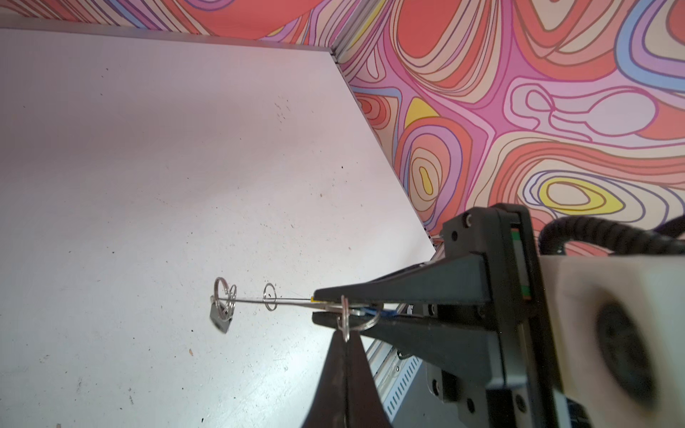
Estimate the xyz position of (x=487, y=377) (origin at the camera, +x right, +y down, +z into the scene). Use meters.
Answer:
(0.056, 0.061, 0.093)

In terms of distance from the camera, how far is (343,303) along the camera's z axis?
0.108 meters

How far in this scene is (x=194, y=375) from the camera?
1.089ft

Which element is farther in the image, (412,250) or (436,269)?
(412,250)

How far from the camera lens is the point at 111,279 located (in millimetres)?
313

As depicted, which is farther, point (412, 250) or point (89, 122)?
point (412, 250)

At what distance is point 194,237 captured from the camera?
38.5 centimetres

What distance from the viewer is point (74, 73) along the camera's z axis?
0.359 metres

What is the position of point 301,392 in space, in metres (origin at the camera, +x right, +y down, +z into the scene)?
(-0.073, 0.290, 0.408)

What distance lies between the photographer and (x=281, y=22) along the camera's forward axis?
627mm

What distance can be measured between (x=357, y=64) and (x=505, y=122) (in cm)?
49.4

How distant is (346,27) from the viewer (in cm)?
77.3

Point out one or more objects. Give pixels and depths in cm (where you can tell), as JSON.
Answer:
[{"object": "small silver split ring", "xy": [345, 314]}, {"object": "blue oval plastic key tag", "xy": [373, 314], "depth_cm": 11.0}, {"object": "yellow segment", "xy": [313, 300], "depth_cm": 11.5}, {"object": "white tabletop", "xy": [148, 186], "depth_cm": 37.0}]

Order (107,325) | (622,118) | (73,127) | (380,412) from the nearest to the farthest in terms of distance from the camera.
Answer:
(380,412) → (107,325) → (73,127) → (622,118)

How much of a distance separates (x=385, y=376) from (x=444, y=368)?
503 mm

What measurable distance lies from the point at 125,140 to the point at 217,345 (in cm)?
32.7

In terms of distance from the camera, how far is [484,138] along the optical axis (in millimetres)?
655

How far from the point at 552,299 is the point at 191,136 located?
51.8 centimetres
